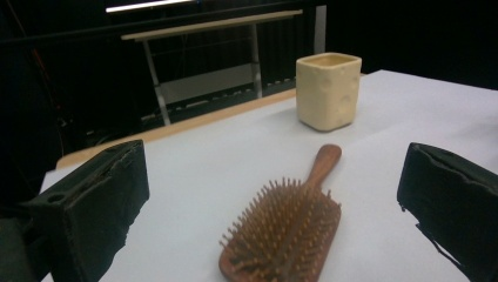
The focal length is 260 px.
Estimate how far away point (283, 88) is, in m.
2.54
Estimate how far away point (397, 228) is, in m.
0.25
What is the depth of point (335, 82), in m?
0.39
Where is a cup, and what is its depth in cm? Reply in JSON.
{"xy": [328, 91], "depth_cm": 38.9}
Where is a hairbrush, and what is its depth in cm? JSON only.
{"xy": [285, 227], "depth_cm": 22.1}
